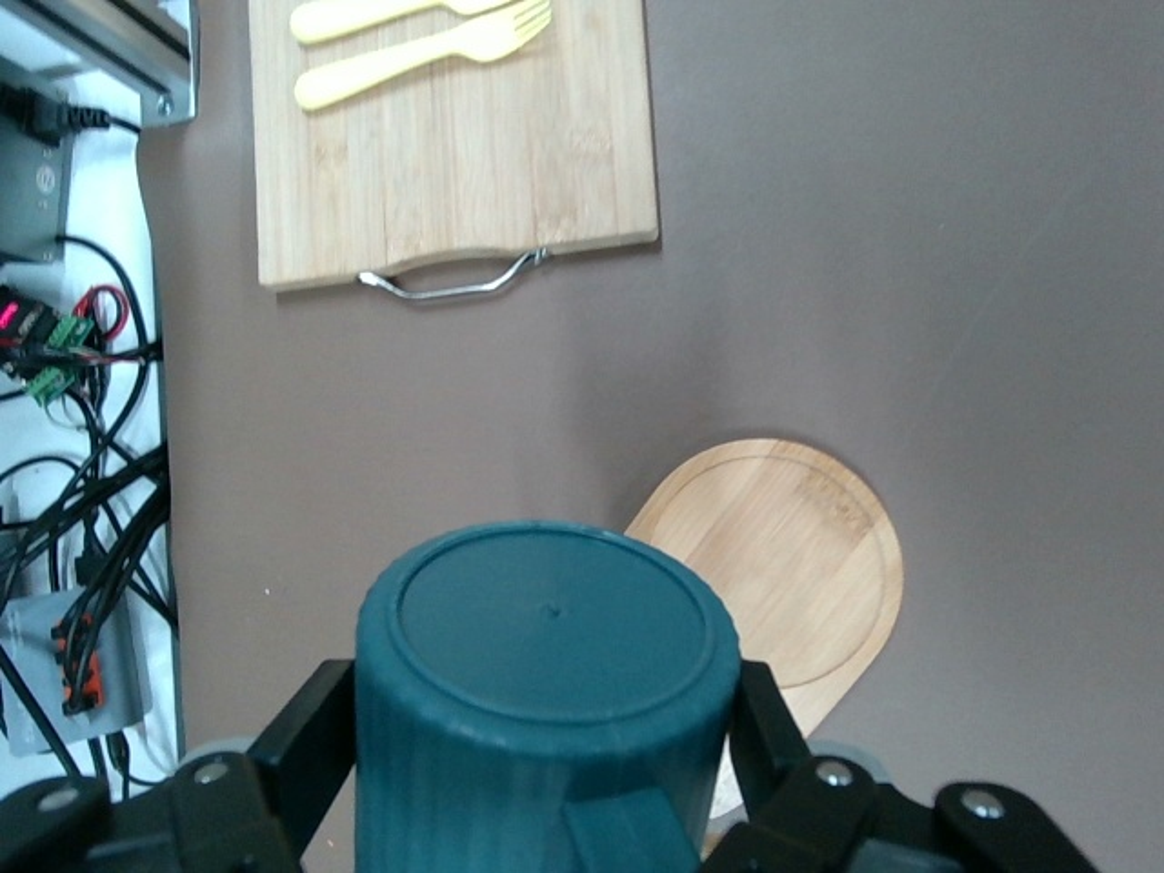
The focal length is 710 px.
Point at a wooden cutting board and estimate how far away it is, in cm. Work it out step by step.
Location: (777, 526)
Edge pixels: (700, 455), (876, 656)
Apparent size = √((876 - 700)² + (656 - 455)²) = 267 px
True size ≈ 13.5 cm
Distance = focal length × true size / apparent size = 710 × 13.5 / 267 = 35.9 cm
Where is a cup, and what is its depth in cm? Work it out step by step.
Location: (548, 664)
Edge pixels: (357, 697), (732, 697)
Apparent size = 732 - 357 = 375 px
True size ≈ 6.6 cm
Distance = focal length × true size / apparent size = 710 × 6.6 / 375 = 12.5 cm
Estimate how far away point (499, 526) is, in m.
0.16
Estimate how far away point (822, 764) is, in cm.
11.0
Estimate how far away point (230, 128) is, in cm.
44.4
